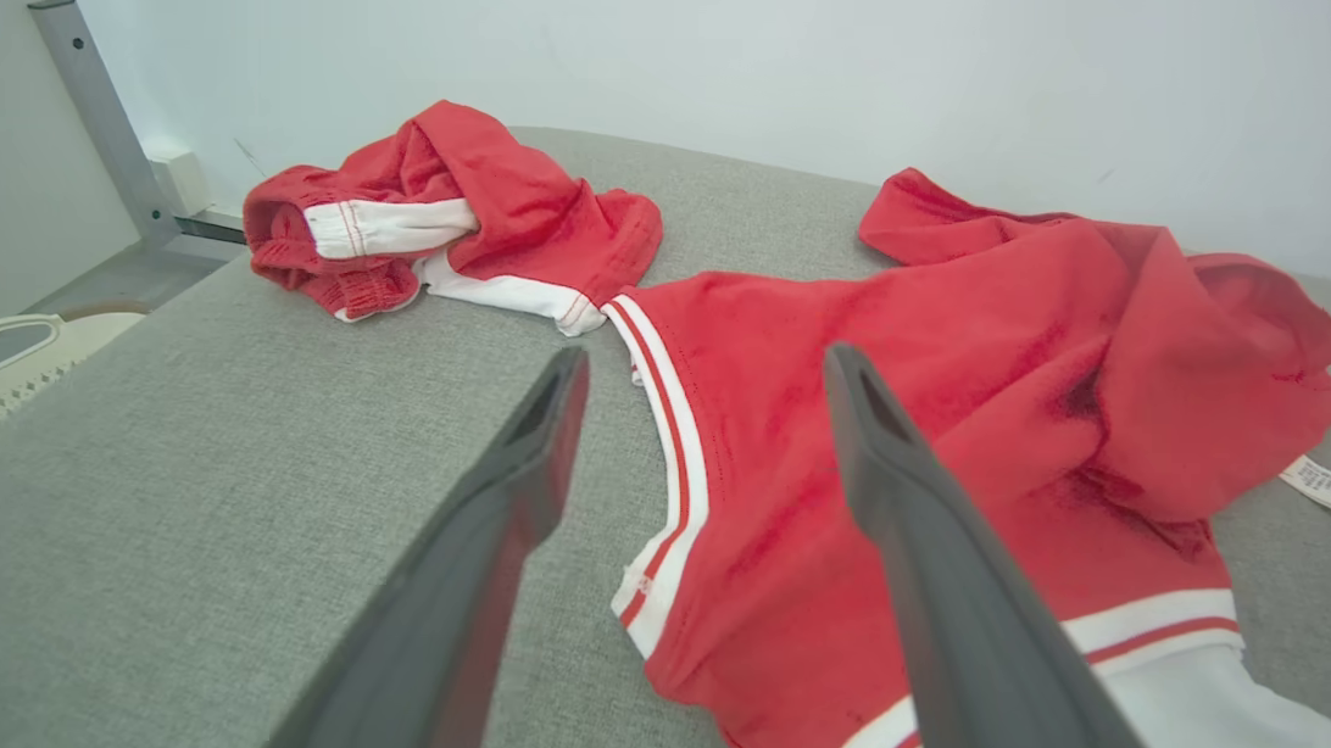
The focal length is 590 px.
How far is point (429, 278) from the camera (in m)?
0.302
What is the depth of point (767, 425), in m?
0.244
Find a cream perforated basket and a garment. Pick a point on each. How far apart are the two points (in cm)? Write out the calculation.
Cream perforated basket: pixel (83, 329), depth ~ 57.1 cm
Garment: pixel (451, 210), depth ~ 28.9 cm
Gap in the image plane ~ 50.7 cm
Depth gap = 57.1 - 28.9 = 28.2 cm
Straight-line distance = sqrt(gap in the image plane**2 + depth gap**2) = sqrt(50.7**2 + 28.2**2) = 58.0 cm
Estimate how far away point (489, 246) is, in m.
0.307
